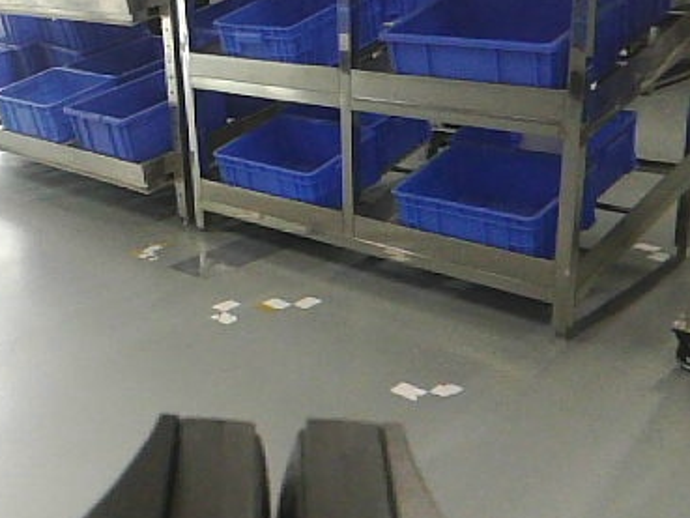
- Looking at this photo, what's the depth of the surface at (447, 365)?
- about 202.4cm
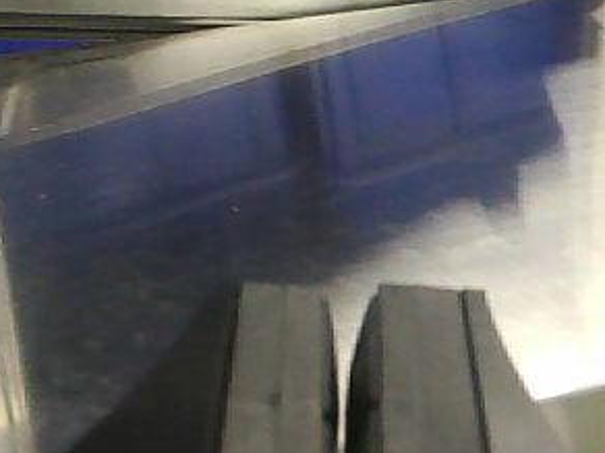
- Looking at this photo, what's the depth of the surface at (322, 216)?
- about 48.5cm
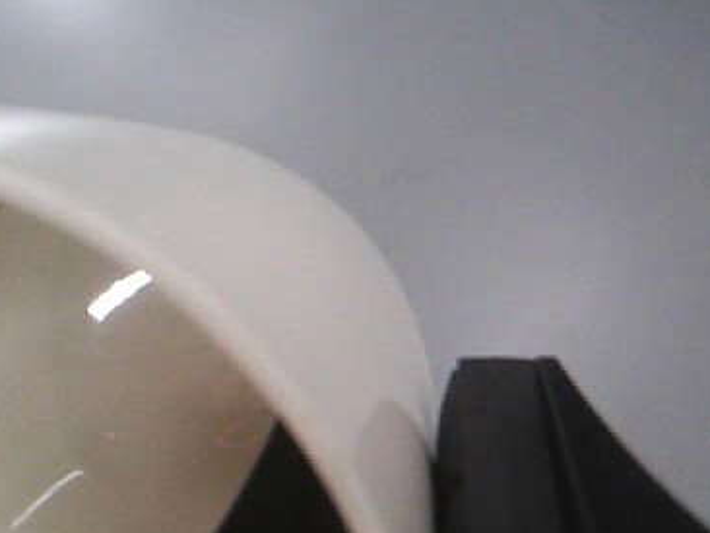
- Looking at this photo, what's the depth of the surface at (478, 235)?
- about 145.6cm
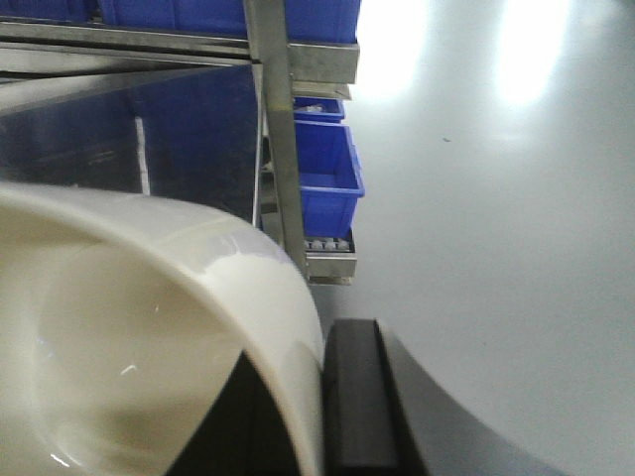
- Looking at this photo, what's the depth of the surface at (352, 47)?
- about 88.2cm
